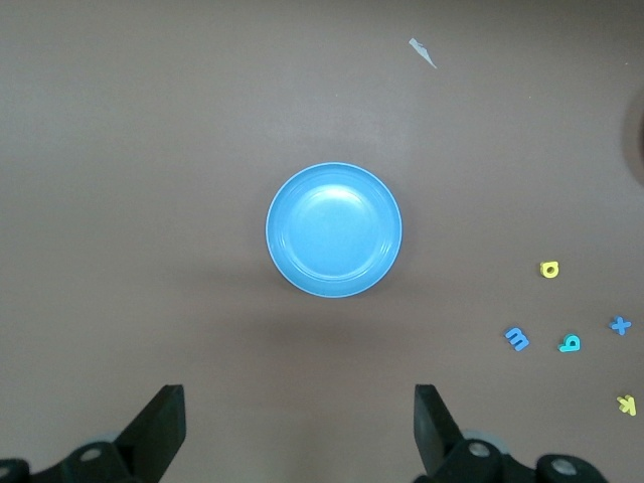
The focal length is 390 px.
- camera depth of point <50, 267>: 60 centimetres
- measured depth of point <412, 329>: 61 centimetres
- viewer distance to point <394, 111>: 57 centimetres
